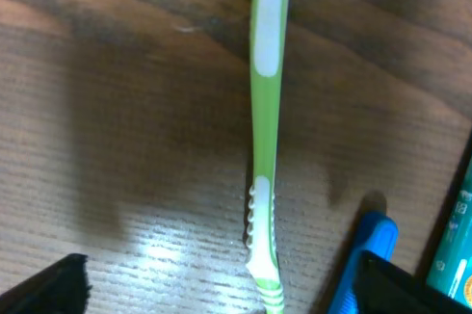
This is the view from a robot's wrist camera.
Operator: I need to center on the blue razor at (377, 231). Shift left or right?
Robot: right
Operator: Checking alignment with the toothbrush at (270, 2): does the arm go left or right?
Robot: right
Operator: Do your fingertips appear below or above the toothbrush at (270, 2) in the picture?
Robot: below
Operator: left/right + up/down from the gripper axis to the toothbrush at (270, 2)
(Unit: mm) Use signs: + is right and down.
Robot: [18, -73]
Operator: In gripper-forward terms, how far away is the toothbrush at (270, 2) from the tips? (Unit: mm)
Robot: 32
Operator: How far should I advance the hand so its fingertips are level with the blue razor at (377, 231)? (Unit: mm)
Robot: 14
